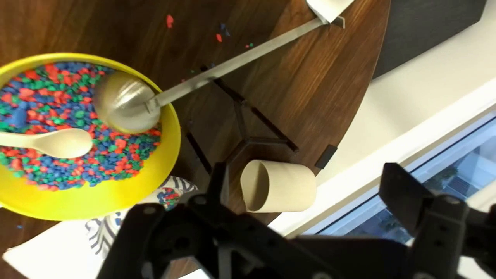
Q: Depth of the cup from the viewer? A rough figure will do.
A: About 410 millimetres
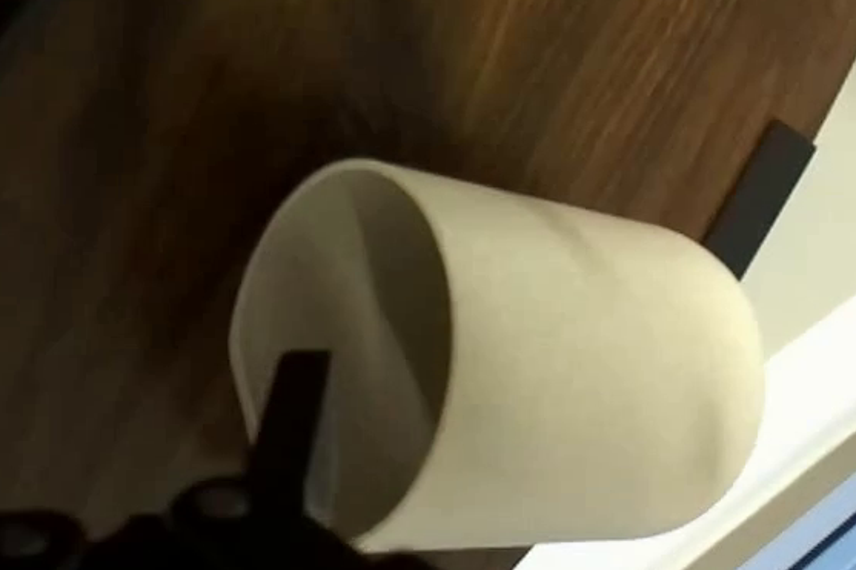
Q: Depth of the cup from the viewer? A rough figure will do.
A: About 216 millimetres
